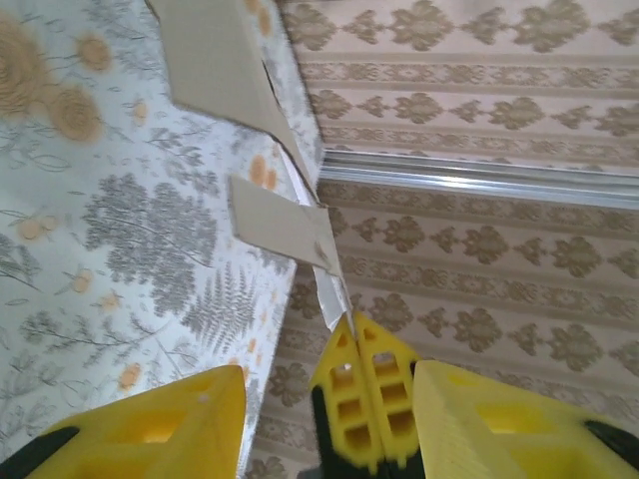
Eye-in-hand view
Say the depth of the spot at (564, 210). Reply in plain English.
About 640 mm from the camera.
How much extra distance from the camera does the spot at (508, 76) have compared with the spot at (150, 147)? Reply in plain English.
I'd say 204 mm.
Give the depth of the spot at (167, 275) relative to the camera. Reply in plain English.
It's about 316 mm away.
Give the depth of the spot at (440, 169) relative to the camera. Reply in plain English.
Estimated at 675 mm.
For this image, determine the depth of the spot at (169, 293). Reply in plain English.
Close to 323 mm.
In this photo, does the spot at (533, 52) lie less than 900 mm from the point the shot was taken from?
Yes
